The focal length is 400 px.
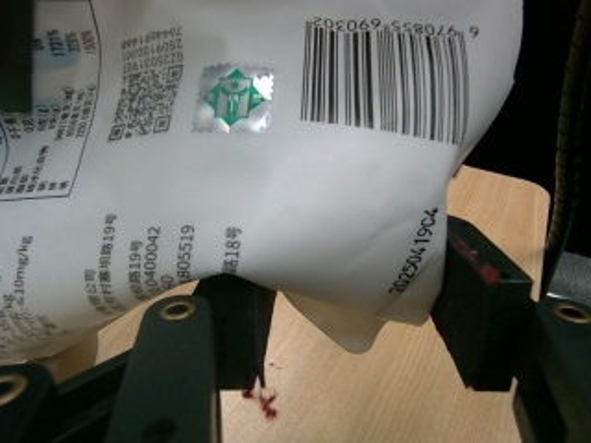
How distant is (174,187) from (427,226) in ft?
0.152

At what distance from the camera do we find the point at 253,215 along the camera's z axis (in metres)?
0.069

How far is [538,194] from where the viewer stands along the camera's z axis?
1.171ft

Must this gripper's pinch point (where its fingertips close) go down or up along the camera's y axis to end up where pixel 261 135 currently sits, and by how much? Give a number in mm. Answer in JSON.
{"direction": "up", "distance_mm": 23}

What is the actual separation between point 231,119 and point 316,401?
161mm

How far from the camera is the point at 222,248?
0.225ft

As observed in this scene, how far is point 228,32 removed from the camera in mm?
77

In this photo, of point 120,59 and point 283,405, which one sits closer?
point 120,59

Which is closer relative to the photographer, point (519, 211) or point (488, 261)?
point (488, 261)

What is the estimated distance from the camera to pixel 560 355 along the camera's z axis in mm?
54

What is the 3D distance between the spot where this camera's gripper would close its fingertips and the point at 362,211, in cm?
4.5

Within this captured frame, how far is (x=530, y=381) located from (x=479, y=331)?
11 mm

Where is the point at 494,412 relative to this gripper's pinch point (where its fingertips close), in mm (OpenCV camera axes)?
(82, 85, 75)

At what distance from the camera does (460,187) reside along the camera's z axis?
0.365m

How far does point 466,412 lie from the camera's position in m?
0.188

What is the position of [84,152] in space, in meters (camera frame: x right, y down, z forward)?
(-0.041, -0.014, 0.080)

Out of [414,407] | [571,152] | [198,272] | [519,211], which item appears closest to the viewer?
[198,272]

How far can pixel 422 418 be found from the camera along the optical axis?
0.609 ft

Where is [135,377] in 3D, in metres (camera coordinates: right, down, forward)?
(-0.020, 0.020, 0.051)

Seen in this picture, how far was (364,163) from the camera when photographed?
7.0 centimetres

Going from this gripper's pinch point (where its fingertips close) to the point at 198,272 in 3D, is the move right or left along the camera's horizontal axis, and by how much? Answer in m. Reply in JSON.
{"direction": "left", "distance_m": 0.031}

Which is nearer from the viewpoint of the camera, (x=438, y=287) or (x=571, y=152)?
(x=438, y=287)

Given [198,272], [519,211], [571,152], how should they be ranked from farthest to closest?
[519,211], [571,152], [198,272]

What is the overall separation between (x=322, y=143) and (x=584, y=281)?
4.584ft

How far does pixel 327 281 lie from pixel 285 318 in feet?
0.556

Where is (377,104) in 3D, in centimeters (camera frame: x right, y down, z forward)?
(1.5, -2.1, 7.1)
